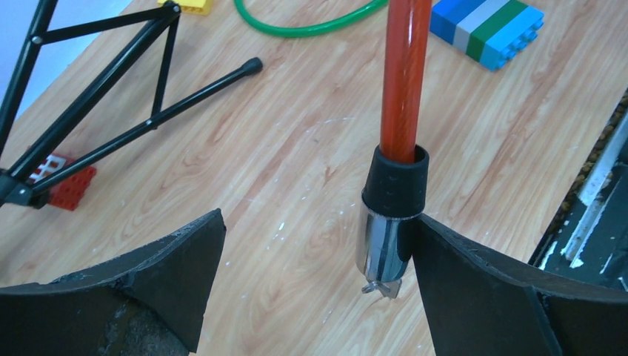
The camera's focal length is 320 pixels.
Query: If you want to line up with the blue block at pixel column 515, row 35, is it a left or a right move? Answer in a sentence.
Result: Horizontally, the blue block at pixel column 515, row 35 is offset from the gripper to the right.
Query: How far must the end effector move forward until its tips are level with the blue block at pixel column 515, row 35? Answer in a sentence.
Result: Depth-wise, along the approach, the blue block at pixel column 515, row 35 lies in front of the fingers by 0.243 m.
